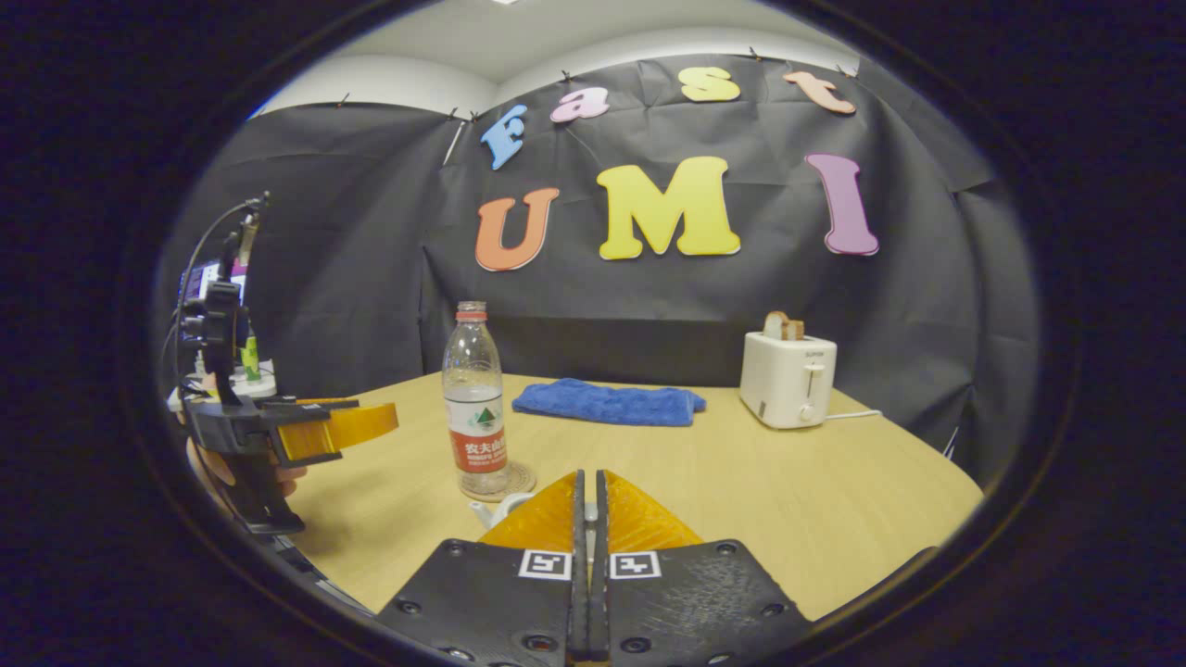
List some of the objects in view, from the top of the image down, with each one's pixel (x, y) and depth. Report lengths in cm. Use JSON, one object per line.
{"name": "blue letter", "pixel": [499, 139], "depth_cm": 90.9}
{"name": "yellow letter", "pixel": [694, 193], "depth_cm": 63.5}
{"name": "orange letter", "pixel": [490, 253], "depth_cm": 87.8}
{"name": "clear plastic bottle", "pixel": [471, 366], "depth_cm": 25.0}
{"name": "white plastic object", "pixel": [786, 383], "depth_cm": 41.4}
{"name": "blue towel", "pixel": [570, 397], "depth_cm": 56.7}

